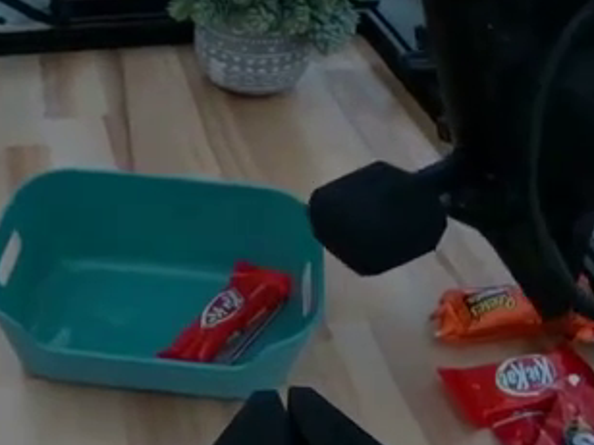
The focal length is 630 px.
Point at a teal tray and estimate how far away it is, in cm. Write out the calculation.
Position in the image: (68, 247)
Opposite edges: (139, 388), (163, 177)
Size in pixels = sqrt((163 - 139)^2 + (388 - 177)^2) = 212 px
Real size ≈ 11.0 cm
Distance from the camera = focal length * real size / size in pixels = 630 * 11.0 / 212 = 32.7 cm
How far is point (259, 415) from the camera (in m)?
0.092
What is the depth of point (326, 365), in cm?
32.7
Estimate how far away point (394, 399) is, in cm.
31.5
